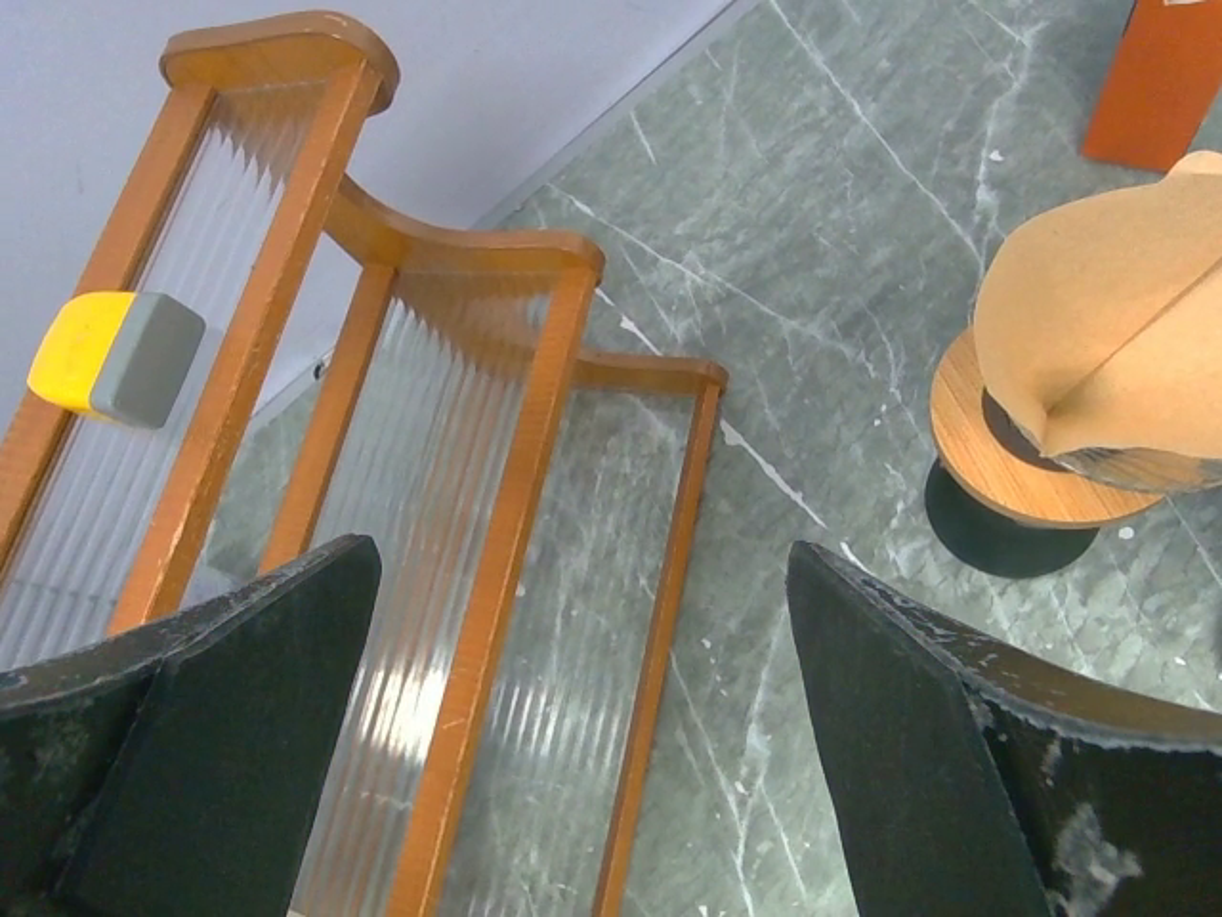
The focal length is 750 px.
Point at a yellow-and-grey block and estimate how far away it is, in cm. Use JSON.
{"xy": [117, 352], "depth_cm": 24.0}
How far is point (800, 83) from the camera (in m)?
0.577
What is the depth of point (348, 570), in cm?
14.0
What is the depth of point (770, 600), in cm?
45.2
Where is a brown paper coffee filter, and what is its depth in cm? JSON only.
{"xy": [1096, 323], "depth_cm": 26.4}
